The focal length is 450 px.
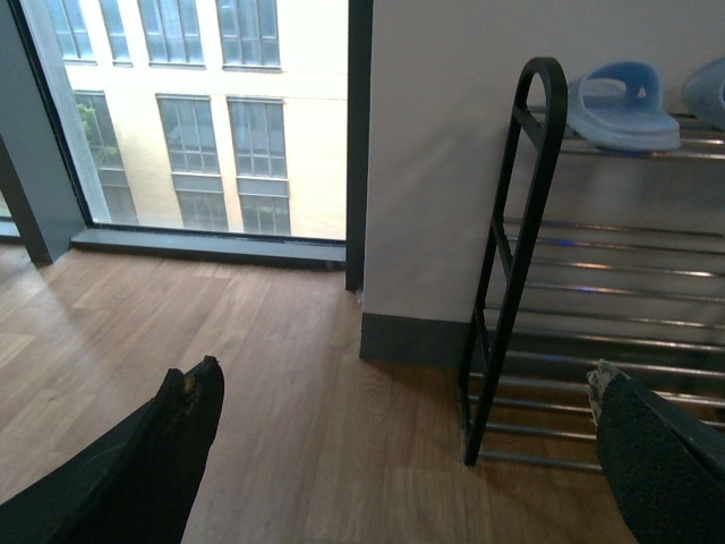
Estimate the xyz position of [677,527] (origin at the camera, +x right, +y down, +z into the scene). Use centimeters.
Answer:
(5.0, 3.9, 7.1)

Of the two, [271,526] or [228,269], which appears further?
[228,269]

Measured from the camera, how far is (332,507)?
605 millimetres

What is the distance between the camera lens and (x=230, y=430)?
0.712 meters

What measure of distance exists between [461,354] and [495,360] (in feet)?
0.902

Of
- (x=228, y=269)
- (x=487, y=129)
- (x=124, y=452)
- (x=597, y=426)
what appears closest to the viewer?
(x=124, y=452)

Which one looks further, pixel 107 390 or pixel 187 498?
pixel 107 390

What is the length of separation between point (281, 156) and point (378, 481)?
2.727 ft

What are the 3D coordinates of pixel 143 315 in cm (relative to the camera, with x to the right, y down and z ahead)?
(-46.9, 8.0, 96.8)

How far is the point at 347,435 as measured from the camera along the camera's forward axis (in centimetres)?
70.3

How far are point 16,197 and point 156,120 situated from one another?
0.385 m

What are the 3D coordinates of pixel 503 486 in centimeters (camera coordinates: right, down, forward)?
(20.3, 29.8, 64.1)

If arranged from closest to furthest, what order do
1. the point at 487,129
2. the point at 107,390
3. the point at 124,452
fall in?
the point at 124,452 < the point at 487,129 < the point at 107,390

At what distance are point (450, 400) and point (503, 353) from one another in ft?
0.833

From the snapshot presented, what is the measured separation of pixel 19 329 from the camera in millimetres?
921

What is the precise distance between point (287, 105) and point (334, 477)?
84.1 cm

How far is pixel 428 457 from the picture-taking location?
672mm

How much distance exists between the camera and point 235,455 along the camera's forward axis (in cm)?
67.0

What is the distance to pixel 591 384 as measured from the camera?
9.8cm

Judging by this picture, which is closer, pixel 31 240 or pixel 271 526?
pixel 271 526

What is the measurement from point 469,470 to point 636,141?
0.487m

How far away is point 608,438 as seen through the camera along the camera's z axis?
8.8cm

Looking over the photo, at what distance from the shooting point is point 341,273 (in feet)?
3.692
